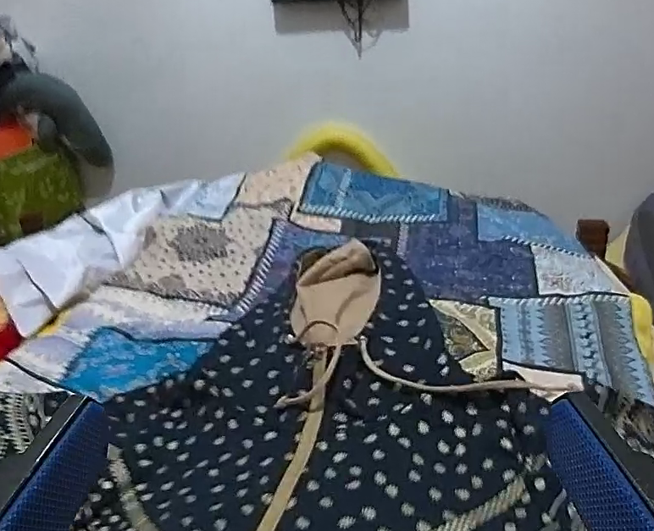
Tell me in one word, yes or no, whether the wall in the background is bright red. No
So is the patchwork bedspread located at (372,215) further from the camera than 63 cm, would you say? Yes
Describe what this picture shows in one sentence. A dark hooded garment with pale spots and a beige lining lies on a patchwork cover in front of a plain pale wall, with blue-padded gripper fingers at the lower corners.
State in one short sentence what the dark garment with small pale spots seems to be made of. It seems to be made of woven or knitted fabric.
